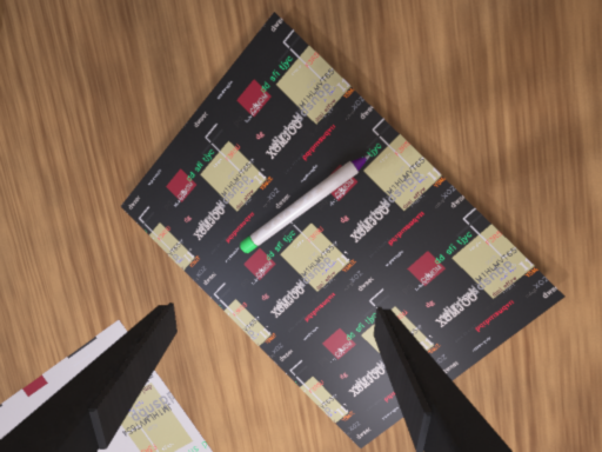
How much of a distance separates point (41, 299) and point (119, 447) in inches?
5.29

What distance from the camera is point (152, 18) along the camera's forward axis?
7.12 inches

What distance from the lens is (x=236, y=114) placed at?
0.167m

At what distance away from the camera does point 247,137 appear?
0.550 ft

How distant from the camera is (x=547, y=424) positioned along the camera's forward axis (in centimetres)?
17.6

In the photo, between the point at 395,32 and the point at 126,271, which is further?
the point at 126,271

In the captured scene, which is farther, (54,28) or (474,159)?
(54,28)

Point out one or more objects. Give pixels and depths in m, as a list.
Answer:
- pen (302, 204): 0.160 m
- book (336, 241): 0.168 m

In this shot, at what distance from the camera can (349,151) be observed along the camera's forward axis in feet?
0.524

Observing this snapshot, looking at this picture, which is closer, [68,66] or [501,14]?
[501,14]

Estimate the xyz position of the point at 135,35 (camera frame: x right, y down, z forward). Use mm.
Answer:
(-107, -123, 184)

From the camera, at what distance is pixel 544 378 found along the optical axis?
0.173 m

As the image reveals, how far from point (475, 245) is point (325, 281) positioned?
0.086m

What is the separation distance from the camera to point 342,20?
164 millimetres

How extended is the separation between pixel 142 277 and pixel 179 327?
45mm

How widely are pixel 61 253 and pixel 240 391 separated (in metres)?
0.169

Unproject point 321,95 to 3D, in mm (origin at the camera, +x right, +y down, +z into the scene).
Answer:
(12, -73, 158)

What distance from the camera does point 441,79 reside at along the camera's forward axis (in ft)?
0.527
